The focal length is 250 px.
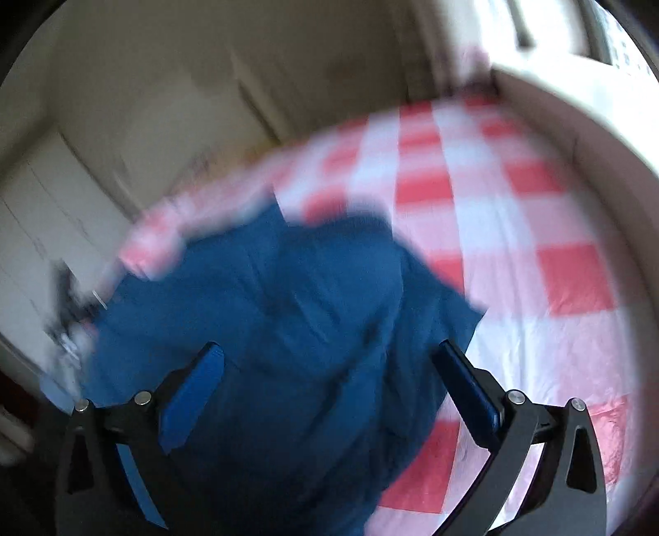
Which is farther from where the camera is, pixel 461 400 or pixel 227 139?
pixel 227 139

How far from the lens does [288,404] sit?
131 millimetres

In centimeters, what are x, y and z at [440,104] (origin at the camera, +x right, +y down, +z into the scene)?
(17.8, -27.5, 31.9)

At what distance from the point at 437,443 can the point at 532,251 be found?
0.135 metres

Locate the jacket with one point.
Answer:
(288, 313)

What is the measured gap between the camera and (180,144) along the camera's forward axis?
45.28 inches

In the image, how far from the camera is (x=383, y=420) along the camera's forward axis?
11.3 centimetres

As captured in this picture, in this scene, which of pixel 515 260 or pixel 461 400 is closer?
pixel 461 400

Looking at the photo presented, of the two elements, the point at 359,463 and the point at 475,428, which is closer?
the point at 475,428

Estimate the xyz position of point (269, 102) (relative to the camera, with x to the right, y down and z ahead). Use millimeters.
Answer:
(-280, -774, 942)

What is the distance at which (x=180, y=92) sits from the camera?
88.0 centimetres

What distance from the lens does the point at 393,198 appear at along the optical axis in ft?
0.769

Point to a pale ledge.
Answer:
[576, 123]

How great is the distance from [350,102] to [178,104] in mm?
901

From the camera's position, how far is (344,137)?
379mm

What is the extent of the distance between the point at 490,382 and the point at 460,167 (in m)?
0.220

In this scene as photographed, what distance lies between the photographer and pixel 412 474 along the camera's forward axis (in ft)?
0.301

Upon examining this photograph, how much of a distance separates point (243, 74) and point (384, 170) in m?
1.023

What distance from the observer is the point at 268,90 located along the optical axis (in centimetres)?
90.4
